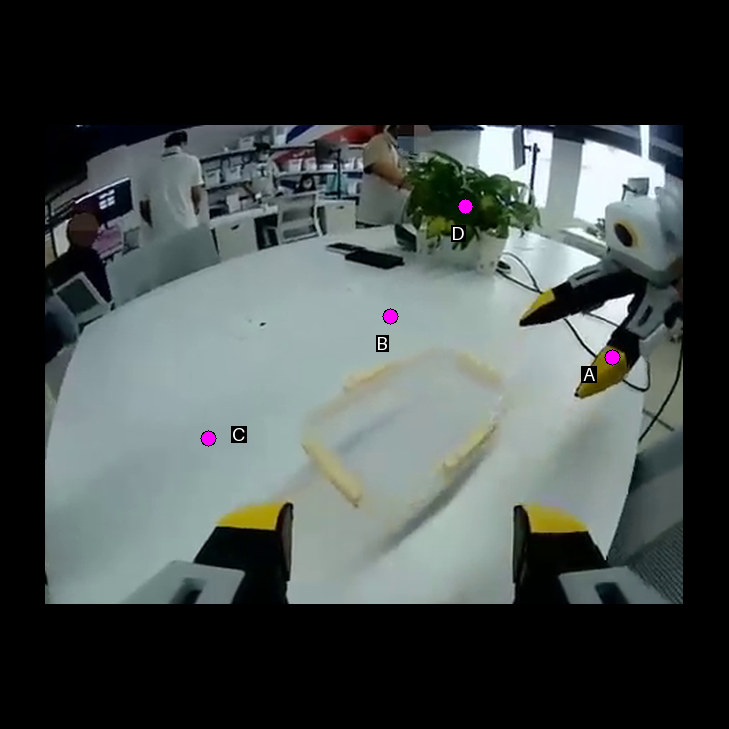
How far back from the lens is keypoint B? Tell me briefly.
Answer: Roughly 50.4 cm.
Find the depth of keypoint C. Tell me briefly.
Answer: 29.2 cm from the camera.
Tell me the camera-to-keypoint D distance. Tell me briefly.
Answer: Looks like 61.8 cm.
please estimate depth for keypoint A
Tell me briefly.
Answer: Its depth is about 15.6 cm.
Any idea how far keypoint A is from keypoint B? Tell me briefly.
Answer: Roughly 38.2 cm in a straight line.
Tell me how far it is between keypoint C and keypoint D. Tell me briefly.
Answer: They're about 71.9 cm apart.
